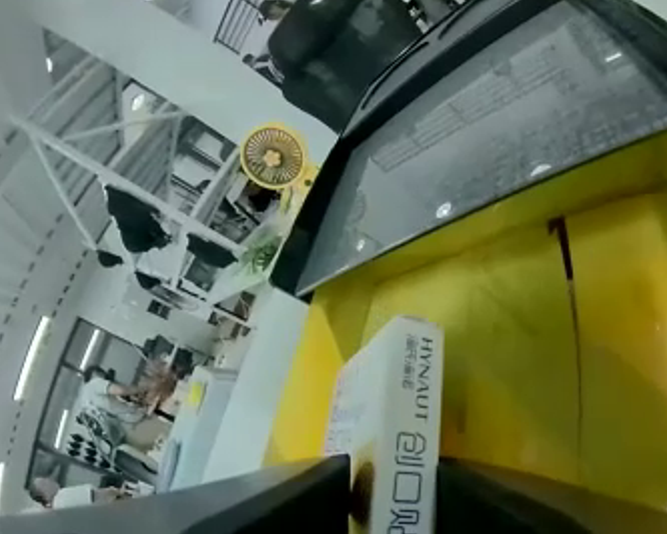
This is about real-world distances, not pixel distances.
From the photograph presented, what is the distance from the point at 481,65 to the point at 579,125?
10.8 cm

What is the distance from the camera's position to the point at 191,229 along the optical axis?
1308 millimetres

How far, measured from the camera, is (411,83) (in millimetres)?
196

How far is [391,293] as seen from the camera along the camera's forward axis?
0.196 m

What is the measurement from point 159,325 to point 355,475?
5.922 metres

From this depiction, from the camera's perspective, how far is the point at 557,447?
7.3 centimetres

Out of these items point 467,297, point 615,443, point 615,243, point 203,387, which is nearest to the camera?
point 615,443

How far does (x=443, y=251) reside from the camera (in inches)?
6.36

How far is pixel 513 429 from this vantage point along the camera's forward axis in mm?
90

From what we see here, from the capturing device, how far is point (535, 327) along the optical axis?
0.103m

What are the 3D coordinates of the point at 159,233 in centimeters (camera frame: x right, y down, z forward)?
(-86.9, -18.4, 147.2)

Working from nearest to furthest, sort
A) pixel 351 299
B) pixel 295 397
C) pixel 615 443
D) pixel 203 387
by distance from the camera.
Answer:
pixel 615 443 → pixel 295 397 → pixel 351 299 → pixel 203 387

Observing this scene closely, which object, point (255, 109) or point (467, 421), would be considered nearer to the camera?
point (467, 421)

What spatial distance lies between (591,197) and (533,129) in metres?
0.044

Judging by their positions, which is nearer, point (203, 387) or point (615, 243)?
point (615, 243)

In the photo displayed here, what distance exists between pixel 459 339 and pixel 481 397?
0.032 meters

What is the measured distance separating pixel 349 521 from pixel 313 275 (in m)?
0.128

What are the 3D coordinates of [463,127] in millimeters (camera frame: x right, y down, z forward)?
(56, -65, 125)

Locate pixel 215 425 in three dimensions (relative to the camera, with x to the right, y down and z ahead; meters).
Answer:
(-0.467, 0.579, 1.041)

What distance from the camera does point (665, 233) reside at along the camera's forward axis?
7.2 cm

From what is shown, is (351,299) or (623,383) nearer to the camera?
(623,383)

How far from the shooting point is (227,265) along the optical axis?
1397 mm

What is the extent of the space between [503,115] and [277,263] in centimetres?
14.3
